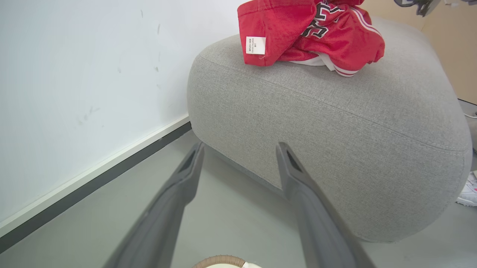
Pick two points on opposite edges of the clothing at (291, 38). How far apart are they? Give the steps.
True size ~ 23.1 cm
Edges: (240, 38), (382, 38)
Size in pixels = 382 - 240 = 142 px
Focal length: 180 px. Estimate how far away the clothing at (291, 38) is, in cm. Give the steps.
Depth = focal length * true size / size in pixels = 180 * 23.1 / 142 = 29.3 cm
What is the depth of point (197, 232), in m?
0.427
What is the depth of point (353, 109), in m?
0.272
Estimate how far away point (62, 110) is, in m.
0.344
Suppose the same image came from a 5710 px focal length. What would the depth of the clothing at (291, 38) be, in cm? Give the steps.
Depth = focal length * true size / size in pixels = 5710 * 23.1 / 142 = 928.9 cm
